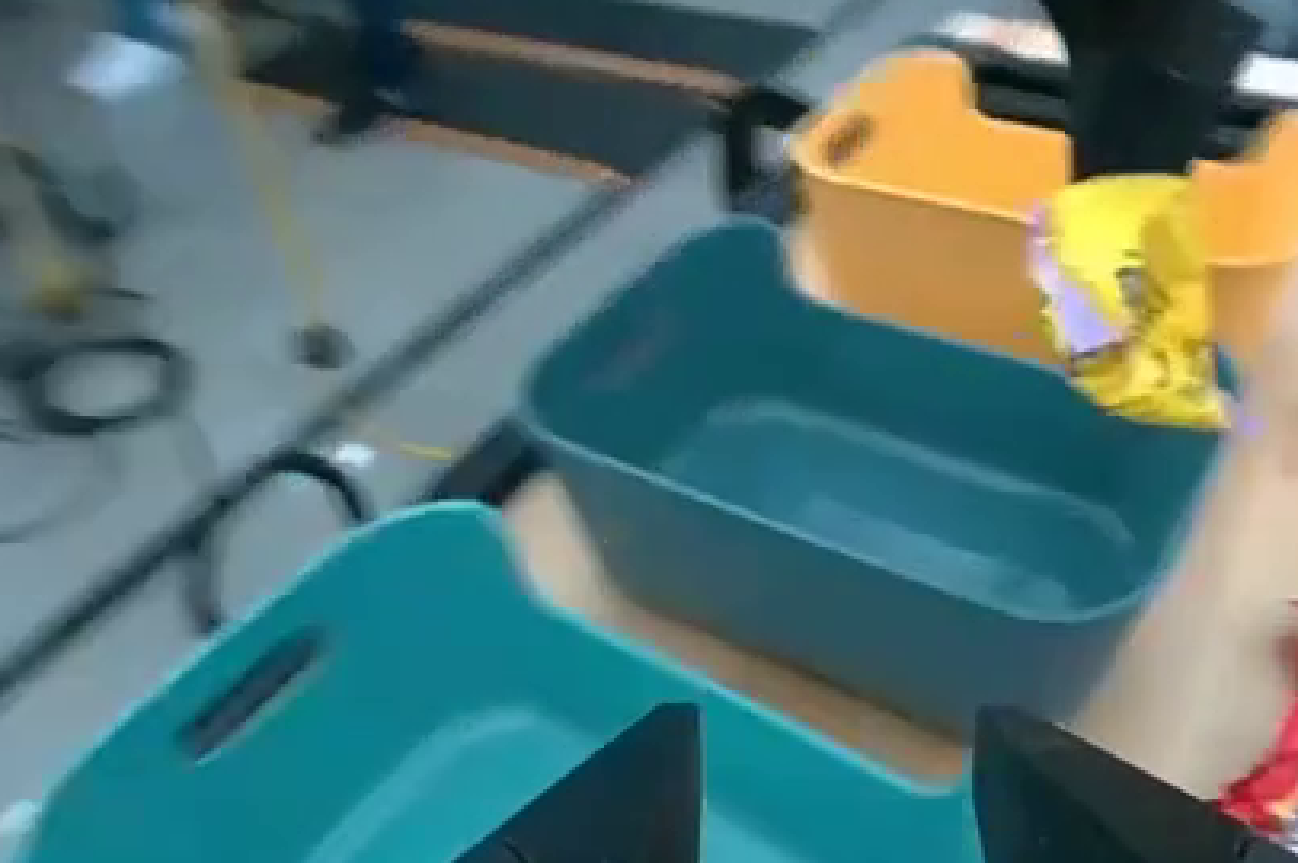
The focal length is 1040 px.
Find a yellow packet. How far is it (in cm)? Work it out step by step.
Pixel: (1117, 257)
Edge pixels: (1107, 177), (1139, 417)
Apparent span = sqrt((1139 - 1107)^2 + (417 - 177)^2) = 242 px
Actual span ≈ 5.3 cm
Distance = focal length * actual span / apparent span = 1040 * 5.3 / 242 = 22.8 cm
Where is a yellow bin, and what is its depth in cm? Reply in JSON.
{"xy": [938, 206], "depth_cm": 39.2}
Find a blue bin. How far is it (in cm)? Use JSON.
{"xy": [861, 493], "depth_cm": 39.5}
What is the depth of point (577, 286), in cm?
204.3
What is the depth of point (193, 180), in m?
2.467
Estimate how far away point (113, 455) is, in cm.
176.3
